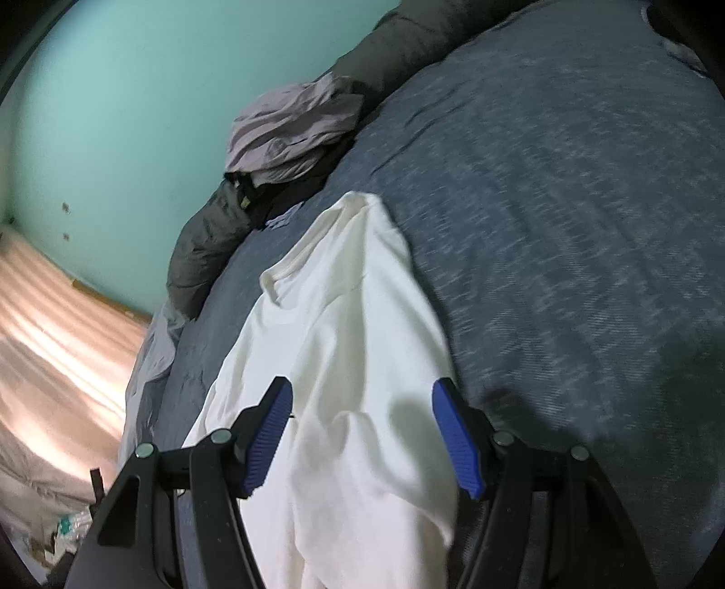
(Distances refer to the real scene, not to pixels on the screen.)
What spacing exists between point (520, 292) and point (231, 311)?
601 millimetres

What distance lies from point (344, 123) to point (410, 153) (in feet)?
1.084

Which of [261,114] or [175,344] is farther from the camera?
[175,344]

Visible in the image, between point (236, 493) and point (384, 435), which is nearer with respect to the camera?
point (236, 493)

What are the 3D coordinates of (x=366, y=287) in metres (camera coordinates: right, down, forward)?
(0.003, -0.019, 0.225)

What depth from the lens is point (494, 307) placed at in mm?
157

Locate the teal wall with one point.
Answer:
(136, 90)

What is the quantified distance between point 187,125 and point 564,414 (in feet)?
4.545

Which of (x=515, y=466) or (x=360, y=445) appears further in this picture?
(x=360, y=445)

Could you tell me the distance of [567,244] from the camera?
0.430ft

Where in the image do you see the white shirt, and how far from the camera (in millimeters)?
(345, 317), 213 millimeters

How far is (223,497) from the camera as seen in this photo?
52 millimetres

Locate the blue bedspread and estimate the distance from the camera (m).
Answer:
(567,217), 0.136 m

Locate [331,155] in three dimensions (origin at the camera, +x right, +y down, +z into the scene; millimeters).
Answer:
(-71, -353, 566)

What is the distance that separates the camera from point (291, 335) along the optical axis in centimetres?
30.9

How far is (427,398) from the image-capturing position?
14.5 centimetres

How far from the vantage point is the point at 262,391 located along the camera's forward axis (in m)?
0.303

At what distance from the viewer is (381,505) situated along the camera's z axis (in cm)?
12.3

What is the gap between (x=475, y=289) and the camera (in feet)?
0.568

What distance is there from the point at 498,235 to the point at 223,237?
89.7cm
